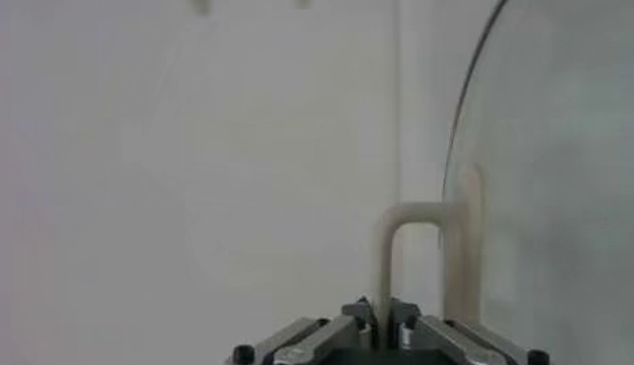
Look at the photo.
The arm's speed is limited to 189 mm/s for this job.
Quick one: depth of the point at [618, 191]? Answer: 185 millimetres
Any idea how far the spot at pixel [41, 40] is from the point at [618, 191]? Answer: 606 millimetres
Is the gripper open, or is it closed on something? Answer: Closed around the handle
Distance between the spot at pixel [316, 278] and the spot at pixel [189, 27] please Answer: 344 millimetres
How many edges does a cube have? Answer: A cube has twelve edges.
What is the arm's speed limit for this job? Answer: 189 mm/s
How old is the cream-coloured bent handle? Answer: I can't tell its age from a photo.
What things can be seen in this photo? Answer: There is a pale surface, a cream-coloured bent handle, a greyish panel with a dark curved edge, and the gripper's fingers.
